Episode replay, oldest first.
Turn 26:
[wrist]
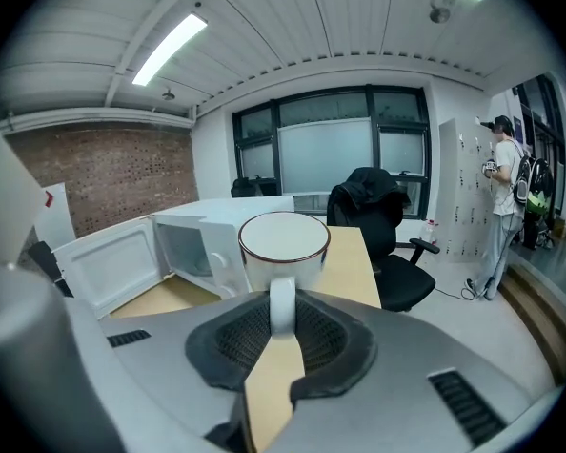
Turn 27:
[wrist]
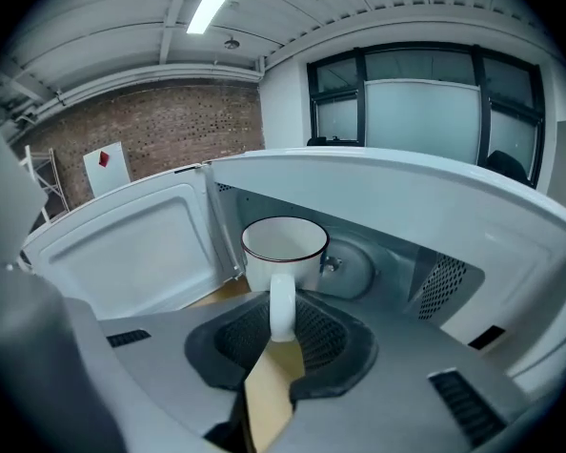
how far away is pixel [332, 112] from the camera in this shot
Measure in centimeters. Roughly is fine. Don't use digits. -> two hundred four centimetres
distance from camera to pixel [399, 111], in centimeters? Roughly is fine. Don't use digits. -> one hundred thirty-four centimetres
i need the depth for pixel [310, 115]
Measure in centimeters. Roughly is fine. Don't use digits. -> two hundred twenty-five centimetres
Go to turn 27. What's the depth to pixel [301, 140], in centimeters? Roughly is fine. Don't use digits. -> two hundred forty-one centimetres
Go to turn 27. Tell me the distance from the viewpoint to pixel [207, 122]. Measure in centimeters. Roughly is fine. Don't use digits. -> two hundred fourteen centimetres
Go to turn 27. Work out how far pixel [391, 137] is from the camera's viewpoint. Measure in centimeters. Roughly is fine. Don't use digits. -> one hundred sixty-one centimetres
